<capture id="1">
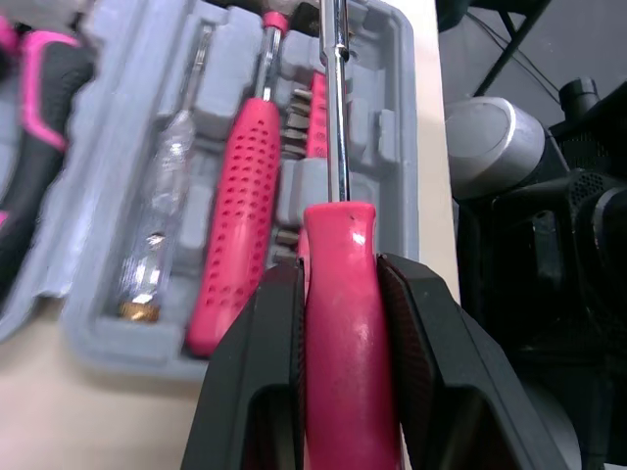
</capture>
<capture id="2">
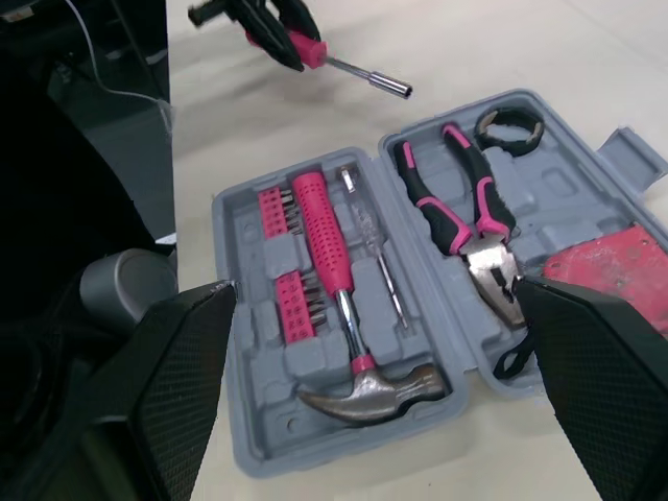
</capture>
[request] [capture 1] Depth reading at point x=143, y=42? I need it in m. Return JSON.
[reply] {"answer_m": 0.144}
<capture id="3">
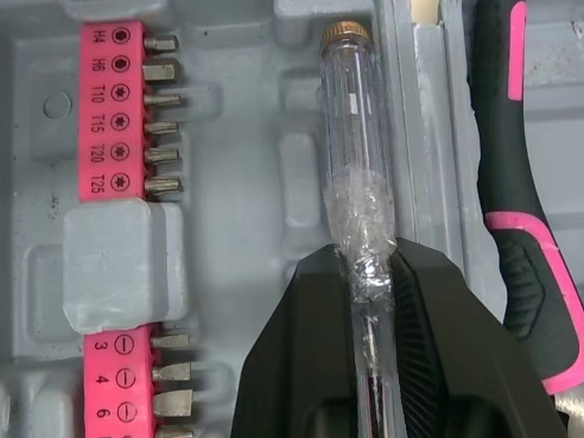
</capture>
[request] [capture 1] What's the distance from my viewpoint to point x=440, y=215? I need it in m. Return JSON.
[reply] {"answer_m": 0.190}
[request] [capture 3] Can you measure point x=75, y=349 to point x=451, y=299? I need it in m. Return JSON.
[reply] {"answer_m": 0.103}
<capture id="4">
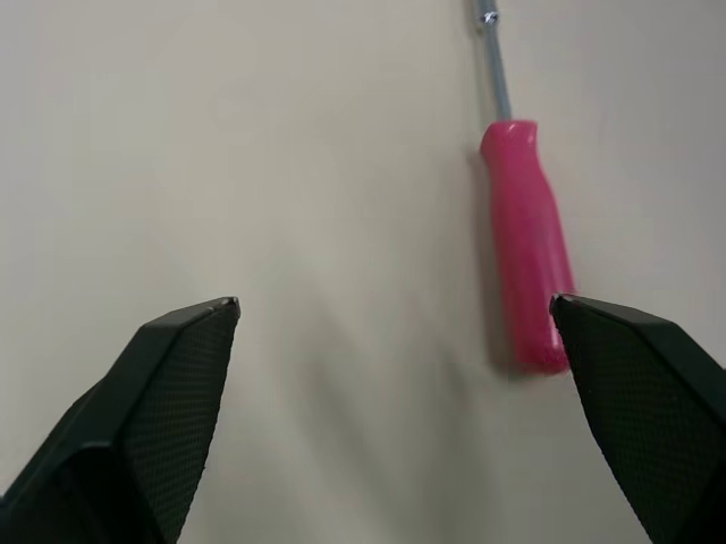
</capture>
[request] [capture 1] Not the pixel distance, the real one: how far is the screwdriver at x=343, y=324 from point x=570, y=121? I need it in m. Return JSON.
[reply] {"answer_m": 0.539}
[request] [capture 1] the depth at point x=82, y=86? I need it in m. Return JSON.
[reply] {"answer_m": 0.137}
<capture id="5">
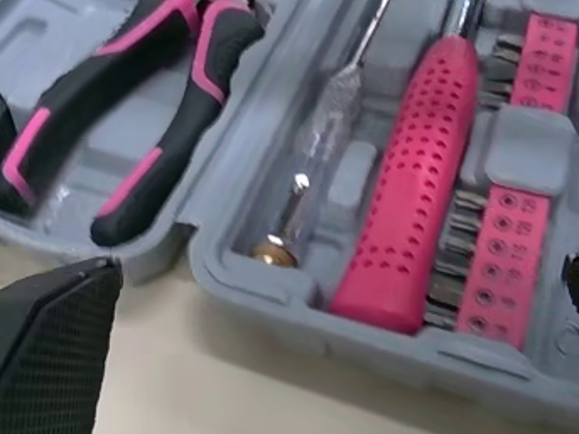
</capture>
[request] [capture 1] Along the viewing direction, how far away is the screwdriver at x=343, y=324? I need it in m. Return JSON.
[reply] {"answer_m": 0.080}
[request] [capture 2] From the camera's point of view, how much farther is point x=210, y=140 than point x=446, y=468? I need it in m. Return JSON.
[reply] {"answer_m": 0.187}
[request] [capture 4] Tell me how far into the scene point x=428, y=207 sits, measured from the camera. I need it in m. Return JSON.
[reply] {"answer_m": 0.149}
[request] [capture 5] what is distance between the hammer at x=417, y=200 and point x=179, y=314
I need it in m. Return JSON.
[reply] {"answer_m": 0.069}
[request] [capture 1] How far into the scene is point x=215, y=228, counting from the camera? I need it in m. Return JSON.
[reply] {"answer_m": 0.136}
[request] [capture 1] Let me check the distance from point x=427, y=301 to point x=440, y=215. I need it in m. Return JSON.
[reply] {"answer_m": 0.128}
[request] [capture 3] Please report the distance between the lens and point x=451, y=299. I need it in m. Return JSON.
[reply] {"answer_m": 0.072}
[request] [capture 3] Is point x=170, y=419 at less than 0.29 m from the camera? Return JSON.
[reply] {"answer": true}
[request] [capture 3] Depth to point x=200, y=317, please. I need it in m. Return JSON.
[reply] {"answer_m": 0.123}
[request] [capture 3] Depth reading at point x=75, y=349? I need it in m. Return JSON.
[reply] {"answer_m": 0.128}
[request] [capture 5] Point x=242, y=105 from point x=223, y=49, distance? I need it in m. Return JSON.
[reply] {"answer_m": 0.028}
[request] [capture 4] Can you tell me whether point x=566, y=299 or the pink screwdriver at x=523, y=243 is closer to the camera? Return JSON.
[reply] {"answer": "point x=566, y=299"}
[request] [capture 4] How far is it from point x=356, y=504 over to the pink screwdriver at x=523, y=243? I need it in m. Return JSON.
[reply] {"answer_m": 0.085}
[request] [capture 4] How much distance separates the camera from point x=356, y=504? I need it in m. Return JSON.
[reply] {"answer_m": 0.118}
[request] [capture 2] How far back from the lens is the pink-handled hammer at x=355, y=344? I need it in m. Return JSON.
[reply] {"answer_m": 0.221}
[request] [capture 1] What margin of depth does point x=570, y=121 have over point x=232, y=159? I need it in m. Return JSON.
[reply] {"answer_m": 0.338}
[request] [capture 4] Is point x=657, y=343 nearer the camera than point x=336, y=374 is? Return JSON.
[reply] {"answer": true}
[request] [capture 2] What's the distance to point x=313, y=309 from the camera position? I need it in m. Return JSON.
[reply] {"answer_m": 0.239}
